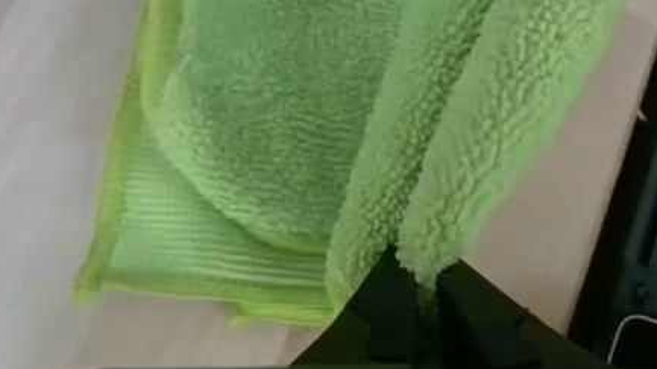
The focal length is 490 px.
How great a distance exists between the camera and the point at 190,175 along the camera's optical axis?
131 mm

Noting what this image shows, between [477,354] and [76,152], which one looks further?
[76,152]

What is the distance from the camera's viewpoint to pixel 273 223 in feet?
0.437

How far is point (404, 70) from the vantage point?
0.325 ft

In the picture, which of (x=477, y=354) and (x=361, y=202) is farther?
(x=361, y=202)

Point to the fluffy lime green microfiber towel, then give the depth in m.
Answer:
[340,100], 0.138 m

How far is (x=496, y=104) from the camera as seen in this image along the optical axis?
91 millimetres

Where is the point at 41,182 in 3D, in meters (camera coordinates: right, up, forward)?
(-0.067, 0.000, 0.122)

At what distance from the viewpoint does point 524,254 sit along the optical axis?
157 mm

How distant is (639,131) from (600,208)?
3.4 centimetres

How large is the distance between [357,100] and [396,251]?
0.055m

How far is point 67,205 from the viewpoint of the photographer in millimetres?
123

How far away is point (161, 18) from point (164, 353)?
87 mm

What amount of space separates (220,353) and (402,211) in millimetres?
68

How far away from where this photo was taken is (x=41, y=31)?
121mm

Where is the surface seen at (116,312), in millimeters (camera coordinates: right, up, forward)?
(-52, -31, 126)

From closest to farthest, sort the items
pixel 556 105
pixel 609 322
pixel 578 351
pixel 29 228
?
1. pixel 578 351
2. pixel 556 105
3. pixel 29 228
4. pixel 609 322

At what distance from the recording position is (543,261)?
0.521ft
